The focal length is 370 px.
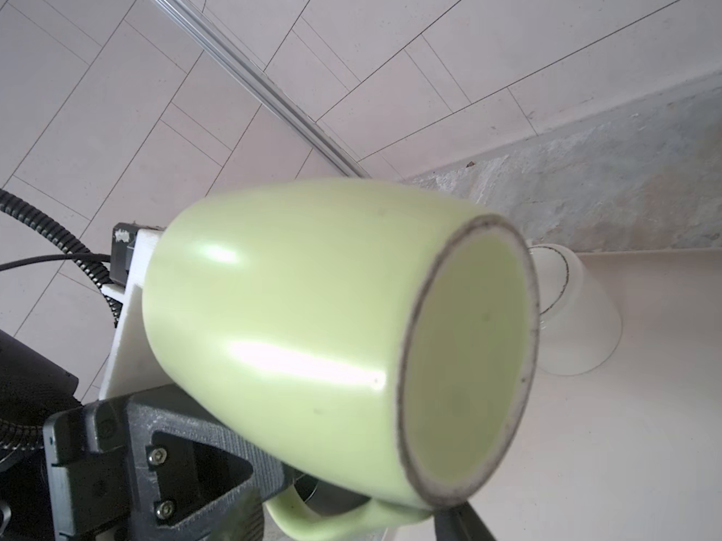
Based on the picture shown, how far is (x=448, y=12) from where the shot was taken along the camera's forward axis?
1.589ft

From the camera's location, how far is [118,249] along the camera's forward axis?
0.594 ft

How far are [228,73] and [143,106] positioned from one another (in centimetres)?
17.3

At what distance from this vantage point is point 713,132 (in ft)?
1.169

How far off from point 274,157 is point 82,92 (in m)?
0.337

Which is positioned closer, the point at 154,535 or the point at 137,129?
the point at 154,535

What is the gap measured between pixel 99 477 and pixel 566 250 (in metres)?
0.334

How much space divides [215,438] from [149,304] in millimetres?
74

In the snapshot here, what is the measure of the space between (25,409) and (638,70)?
24.25 inches

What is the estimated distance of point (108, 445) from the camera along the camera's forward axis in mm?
148

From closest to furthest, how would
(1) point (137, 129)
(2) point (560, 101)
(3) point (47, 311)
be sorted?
(2) point (560, 101) < (3) point (47, 311) < (1) point (137, 129)

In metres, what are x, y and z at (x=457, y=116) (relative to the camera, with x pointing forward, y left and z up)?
(0.613, -0.152, 0.228)

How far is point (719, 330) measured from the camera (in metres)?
0.269

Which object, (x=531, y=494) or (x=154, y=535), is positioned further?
(x=531, y=494)

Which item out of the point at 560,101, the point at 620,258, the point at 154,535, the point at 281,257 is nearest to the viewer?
the point at 281,257

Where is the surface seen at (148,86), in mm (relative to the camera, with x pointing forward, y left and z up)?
(671, 387, 310)

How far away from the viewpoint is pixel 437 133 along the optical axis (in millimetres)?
661

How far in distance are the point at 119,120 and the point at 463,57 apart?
579 millimetres

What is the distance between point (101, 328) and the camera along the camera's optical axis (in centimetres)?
62.4

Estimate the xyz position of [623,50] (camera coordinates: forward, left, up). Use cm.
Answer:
(43.0, -28.4, 22.2)

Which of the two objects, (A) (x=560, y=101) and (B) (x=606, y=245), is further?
(A) (x=560, y=101)

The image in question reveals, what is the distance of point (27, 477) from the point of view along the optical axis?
0.204 metres

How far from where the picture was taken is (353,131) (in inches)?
30.21
